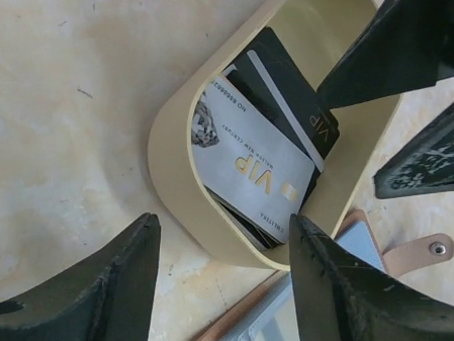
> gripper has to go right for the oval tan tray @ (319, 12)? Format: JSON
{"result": true}
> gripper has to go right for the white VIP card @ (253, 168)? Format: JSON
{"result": true}
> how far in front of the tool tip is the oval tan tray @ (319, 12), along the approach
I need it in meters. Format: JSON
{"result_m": 0.188}
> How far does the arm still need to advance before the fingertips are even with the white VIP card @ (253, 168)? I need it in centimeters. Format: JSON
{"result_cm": 6.7}
